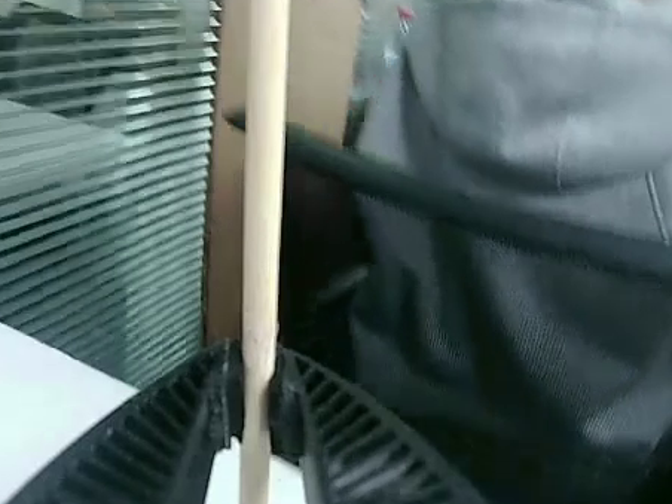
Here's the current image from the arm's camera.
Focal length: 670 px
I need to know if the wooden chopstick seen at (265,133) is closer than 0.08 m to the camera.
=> no
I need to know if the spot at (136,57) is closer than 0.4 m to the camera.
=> no
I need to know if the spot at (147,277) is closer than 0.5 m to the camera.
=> no
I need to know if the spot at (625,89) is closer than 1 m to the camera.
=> yes
